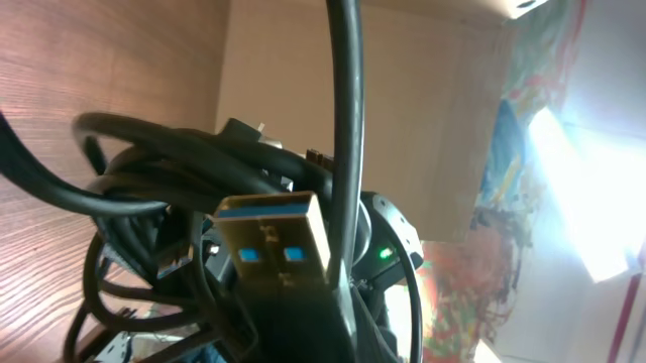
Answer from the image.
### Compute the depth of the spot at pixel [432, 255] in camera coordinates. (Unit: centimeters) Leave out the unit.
236.6

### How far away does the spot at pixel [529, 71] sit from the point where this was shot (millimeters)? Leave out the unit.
2148

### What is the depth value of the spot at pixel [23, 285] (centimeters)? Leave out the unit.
35.8

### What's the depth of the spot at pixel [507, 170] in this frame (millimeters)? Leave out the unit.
2257

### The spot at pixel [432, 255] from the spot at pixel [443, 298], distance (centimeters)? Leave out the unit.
35.3

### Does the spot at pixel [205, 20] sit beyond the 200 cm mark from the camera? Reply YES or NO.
NO

